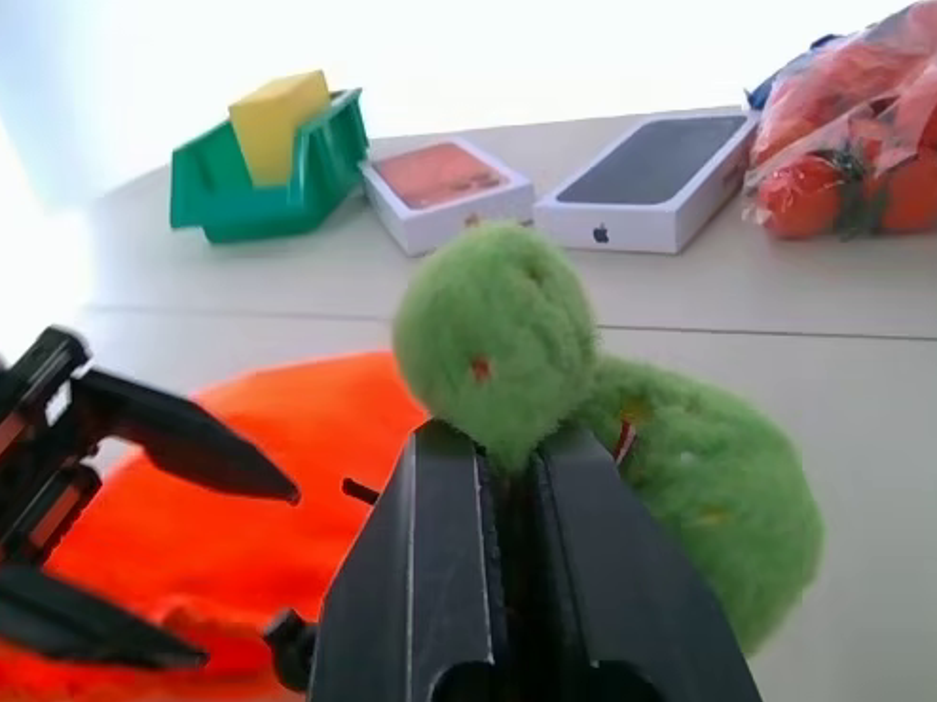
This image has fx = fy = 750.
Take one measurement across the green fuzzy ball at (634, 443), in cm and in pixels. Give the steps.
Physical size ≈ 6.4 cm
Opposite edges: (419, 272), (811, 583)
Size in pixels = √((811 - 419)² + (583 - 272)²) = 500 px
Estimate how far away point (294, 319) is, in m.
0.457
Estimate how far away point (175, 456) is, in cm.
20.9
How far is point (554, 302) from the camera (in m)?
0.086
